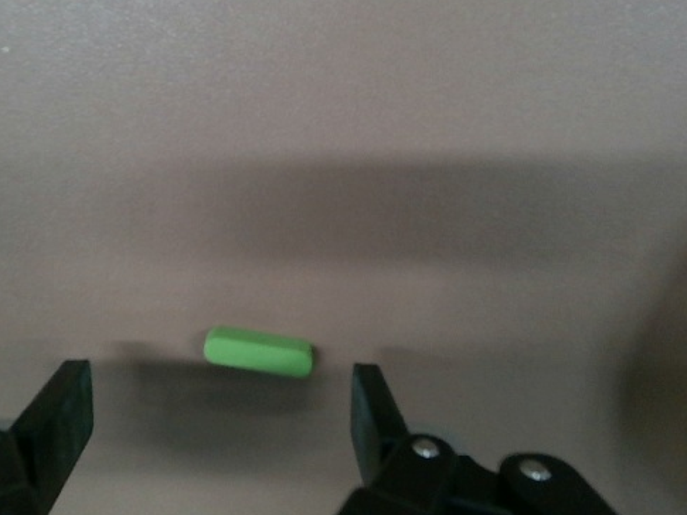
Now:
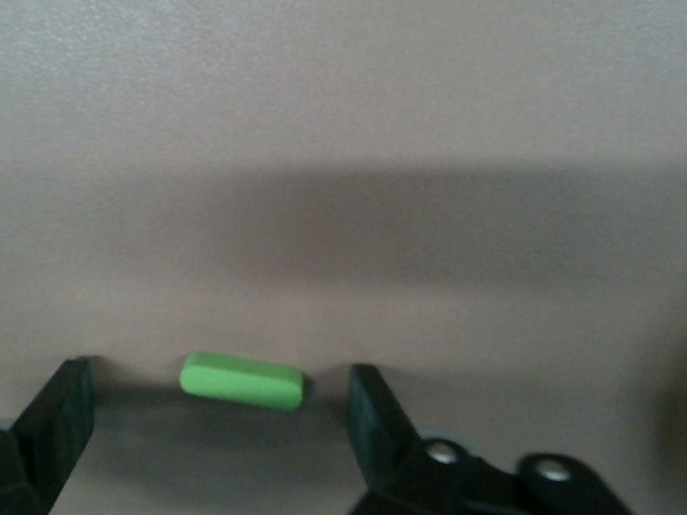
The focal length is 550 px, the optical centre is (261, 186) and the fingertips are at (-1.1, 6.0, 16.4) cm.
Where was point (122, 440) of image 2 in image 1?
[150, 405]
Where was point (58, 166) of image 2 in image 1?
[94, 160]
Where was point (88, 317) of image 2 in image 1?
[119, 296]
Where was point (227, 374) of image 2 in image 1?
[245, 345]
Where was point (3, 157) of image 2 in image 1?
[44, 153]
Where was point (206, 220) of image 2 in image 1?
[226, 209]
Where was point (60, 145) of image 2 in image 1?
[96, 141]
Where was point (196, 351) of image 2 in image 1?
[217, 325]
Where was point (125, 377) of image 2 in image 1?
[153, 349]
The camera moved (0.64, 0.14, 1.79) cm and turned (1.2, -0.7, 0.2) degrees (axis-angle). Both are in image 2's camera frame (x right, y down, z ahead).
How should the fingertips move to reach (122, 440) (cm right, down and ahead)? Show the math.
In image 1: (150, 405)
Lens distortion: small
Corrected for the turn = (150, 405) rotated by (-1.2, 0.7, -0.2) degrees = (157, 418)
Disparity in x = 157 - 122 = 35 px
Pixels from centre = 157 - 261 = -104 px
Depth = (focal length * move right - pixels from centre * move ahead) / disparity = (550 * 0.64 - (-104) * 1.79) / 35 = (352 - (-186.16)) / 35 = 538.16 / 35 = 15.4 cm
Right of the camera = (x - centre x) * depth / focal length = (122 - 261) * 15.4 / 550 = -3.9 cm
Down from the camera = (y - centre y) * depth / focal length = (440 - 186) * 15.4 / 550 = 7.1 cm
From the fingertips = (right, down, depth) - fingertips = (-3.9, 7.1, 15.4) - (-1.1, 6.0, 16.4) = (-2.8, 1.1, -1.0) cm
Would the fingertips close on that exact spot? maybe
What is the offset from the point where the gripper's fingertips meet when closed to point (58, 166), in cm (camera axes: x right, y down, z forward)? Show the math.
In image 1: (94, 160)
Lens distortion: small
Corrected for the turn = (94, 160) rotated by (-1.2, 0.7, -0.2) degrees = (101, 172)
Disparity in x = 101 - 58 = 43 px
Pixels from centre = 101 - 261 = -160 px
Depth = (focal length * move right - pixels from centre * move ahead) / disparity = (550 * 0.64 - (-160) * 1.79) / 43 = (352 - (-286.4)) / 43 = 638.4 / 43 = 14.8 cm
Right of the camera = (x - centre x) * depth / focal length = (58 - 261) * 14.8 / 550 = -5.5 cm
Down from the camera = (y - centre y) * depth / focal length = (166 - 186) * 14.8 / 550 = -0.5 cm
From the fingertips = (right, down, depth) - fingertips = (-5.5, -0.5, 14.8) - (-1.1, 6.0, 16.4) = (-4.4, -6.5, -1.6) cm
Would the fingertips close on that exact spot? no
